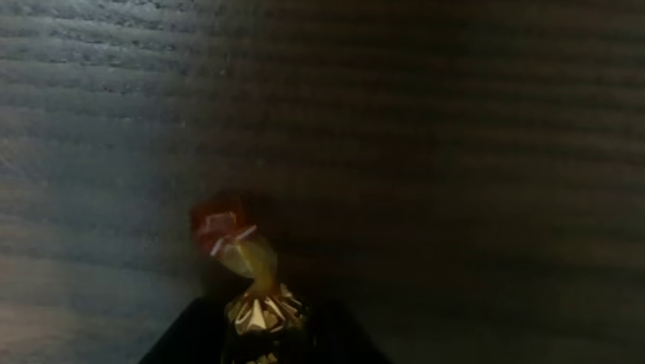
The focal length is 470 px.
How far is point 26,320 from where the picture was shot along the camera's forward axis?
3.63 inches

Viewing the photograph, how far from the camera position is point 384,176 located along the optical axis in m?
0.09

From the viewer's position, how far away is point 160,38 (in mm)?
75

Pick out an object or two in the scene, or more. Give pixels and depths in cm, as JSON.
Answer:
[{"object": "gold candy", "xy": [252, 307], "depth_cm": 8.1}]

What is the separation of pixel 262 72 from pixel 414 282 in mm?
50

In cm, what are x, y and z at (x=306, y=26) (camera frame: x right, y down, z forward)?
(-0.3, -2.6, 7.7)

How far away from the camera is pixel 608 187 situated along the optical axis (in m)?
0.09

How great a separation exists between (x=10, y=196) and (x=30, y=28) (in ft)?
0.10

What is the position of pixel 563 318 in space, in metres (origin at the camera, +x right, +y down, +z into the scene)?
(0.049, 0.028, 0.102)

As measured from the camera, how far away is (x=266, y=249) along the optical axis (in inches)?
3.23

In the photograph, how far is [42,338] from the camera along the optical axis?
94 mm

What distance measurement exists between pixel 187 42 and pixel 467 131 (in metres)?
0.05

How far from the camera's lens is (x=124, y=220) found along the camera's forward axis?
86 millimetres

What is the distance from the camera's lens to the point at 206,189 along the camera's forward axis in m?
0.09
